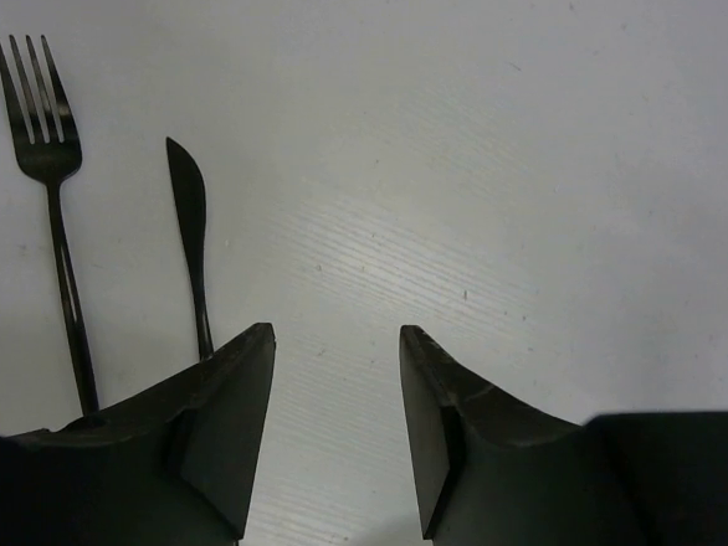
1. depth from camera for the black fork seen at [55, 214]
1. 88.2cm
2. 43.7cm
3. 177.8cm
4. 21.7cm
4
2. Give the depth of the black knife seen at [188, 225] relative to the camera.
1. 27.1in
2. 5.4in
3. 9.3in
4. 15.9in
3
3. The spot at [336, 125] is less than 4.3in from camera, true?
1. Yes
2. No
2
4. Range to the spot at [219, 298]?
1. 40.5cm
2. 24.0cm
2
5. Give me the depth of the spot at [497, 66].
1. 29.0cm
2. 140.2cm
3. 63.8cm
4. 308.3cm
1
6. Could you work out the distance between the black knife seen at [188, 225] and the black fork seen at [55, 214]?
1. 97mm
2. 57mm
2
